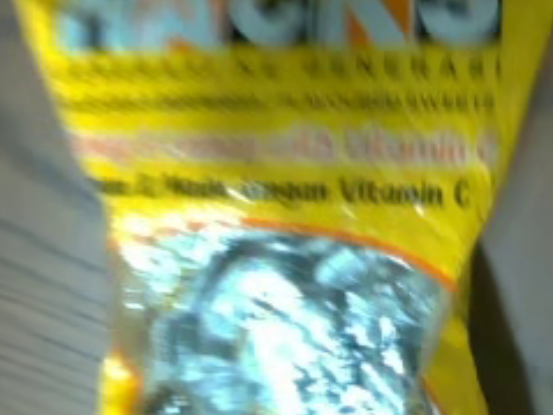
Is the point at [59, 260] at less than 48 centimetres from the camera? True or false?
true
What depth does the camera see the point at [507, 404] at? Use centimeters. Digits only.
18.6
Distance of the point at [415, 344] from the lens? Use centimeters. Digits only.
14.8
what is distance of the point at [364, 274] to the camera
Use centimeters. Digits only.
14.3
how far away is the point at [251, 3] from the camera in this shot
Use centimeters. Digits only.
13.9
In this picture, how far from the camera is the point at [429, 249]? Use centimeters. Digits only.
13.8
